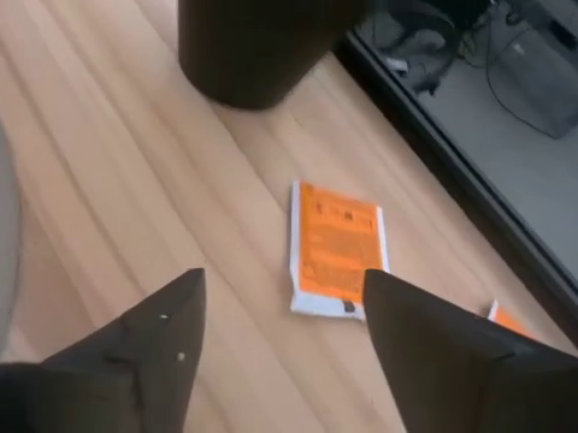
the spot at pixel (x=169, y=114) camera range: 23 centimeters
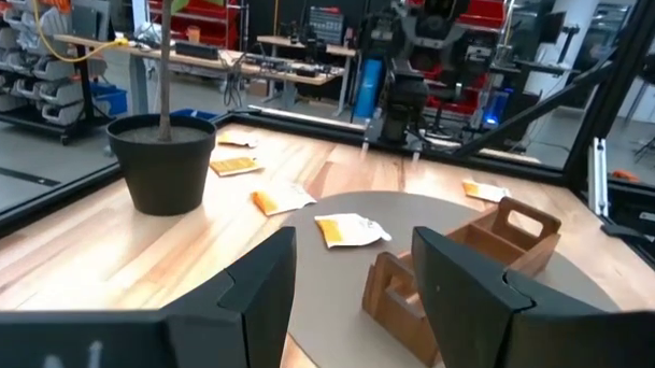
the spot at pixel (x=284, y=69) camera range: 206 centimeters
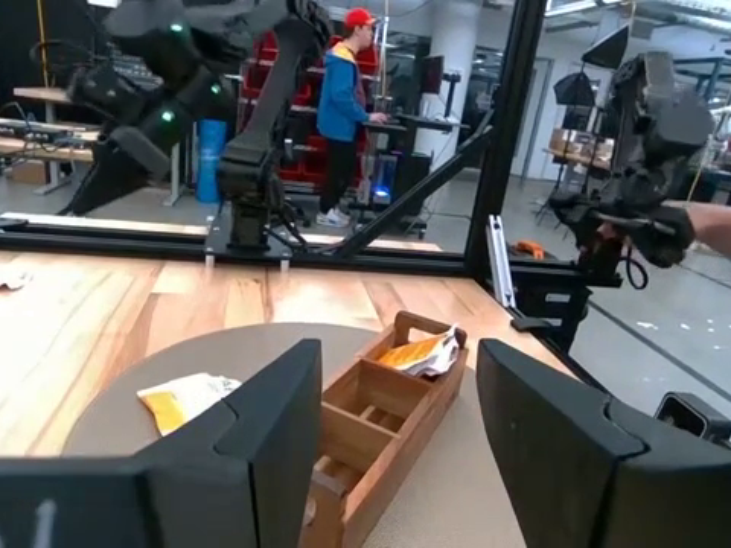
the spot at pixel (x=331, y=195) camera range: 401 centimeters
